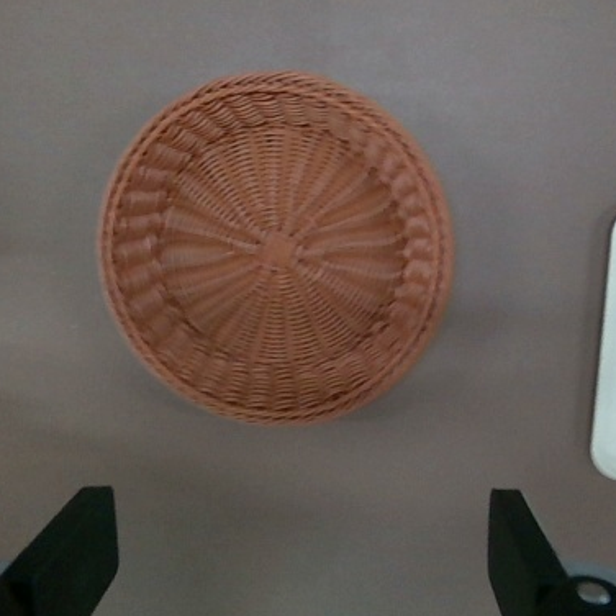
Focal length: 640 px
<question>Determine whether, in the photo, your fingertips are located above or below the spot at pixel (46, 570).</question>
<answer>In the photo, the fingertips are above the spot at pixel (46, 570).</answer>
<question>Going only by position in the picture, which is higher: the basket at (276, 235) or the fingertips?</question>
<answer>The basket at (276, 235) is higher in the picture.</answer>
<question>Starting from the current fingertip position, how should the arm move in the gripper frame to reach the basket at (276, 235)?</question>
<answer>Along the gripper's own axes, the basket is offset from the fingertips by 56 millimeters left, 37 millimeters up and 413 millimeters forward.</answer>
